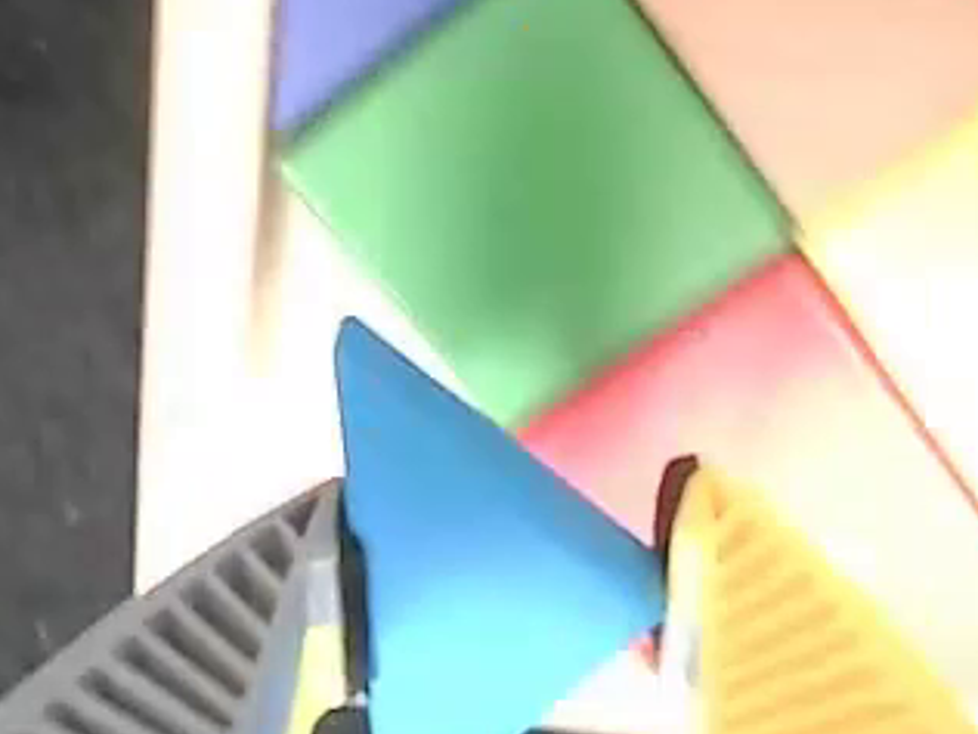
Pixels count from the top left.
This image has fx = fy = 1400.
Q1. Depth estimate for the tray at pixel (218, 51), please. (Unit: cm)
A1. roughly 13.9 cm

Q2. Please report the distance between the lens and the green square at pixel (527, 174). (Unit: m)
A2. roughly 0.142 m

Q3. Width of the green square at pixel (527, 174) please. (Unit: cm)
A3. roughly 3.8 cm

